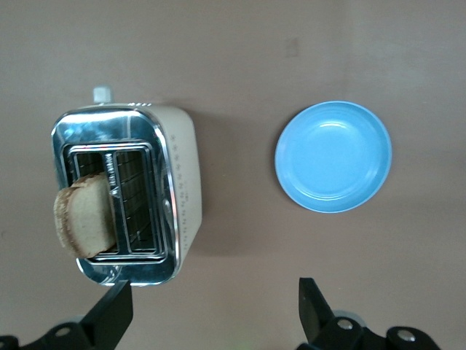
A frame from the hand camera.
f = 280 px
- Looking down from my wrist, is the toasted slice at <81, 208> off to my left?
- yes
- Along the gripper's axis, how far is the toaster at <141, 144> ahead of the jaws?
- 18.4 centimetres
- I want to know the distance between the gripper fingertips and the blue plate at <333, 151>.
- 40.2 centimetres
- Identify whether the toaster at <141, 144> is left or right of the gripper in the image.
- left
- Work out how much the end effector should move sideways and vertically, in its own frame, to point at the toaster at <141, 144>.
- 10.3 centimetres left; 8.8 centimetres up
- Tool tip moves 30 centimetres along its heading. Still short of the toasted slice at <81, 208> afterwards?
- no
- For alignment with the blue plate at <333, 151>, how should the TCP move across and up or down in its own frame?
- 18.6 centimetres right; 8.0 centimetres up
